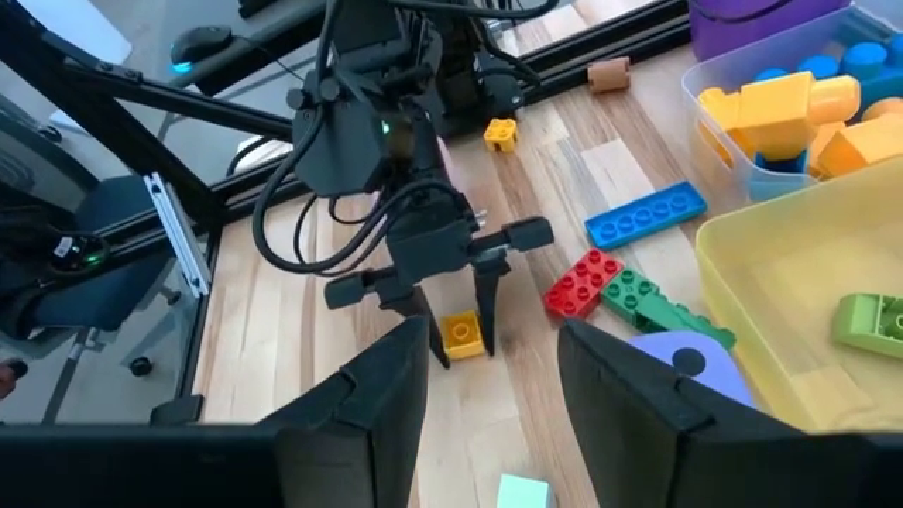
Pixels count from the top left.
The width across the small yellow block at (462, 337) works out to 3.2 centimeters.
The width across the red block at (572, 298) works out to 3.5 centimeters.
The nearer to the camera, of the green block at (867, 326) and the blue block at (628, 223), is the green block.
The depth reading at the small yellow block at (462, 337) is 37.4 centimeters.
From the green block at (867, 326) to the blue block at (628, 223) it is 17.3 centimeters.
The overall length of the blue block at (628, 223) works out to 9.8 centimeters.
